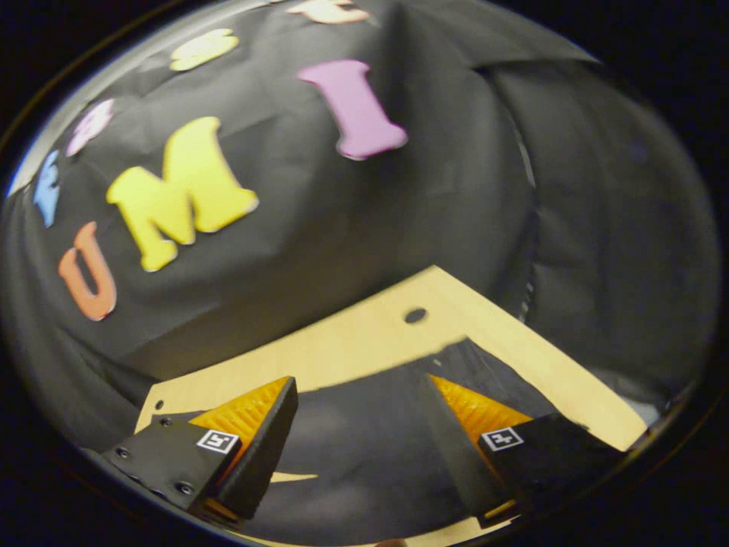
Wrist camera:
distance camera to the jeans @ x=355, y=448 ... 25.5cm
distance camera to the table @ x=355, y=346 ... 48.1cm
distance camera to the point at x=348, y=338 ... 51.2cm
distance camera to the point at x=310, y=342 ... 54.8cm
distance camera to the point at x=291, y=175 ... 44.8cm
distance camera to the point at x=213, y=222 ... 44.1cm
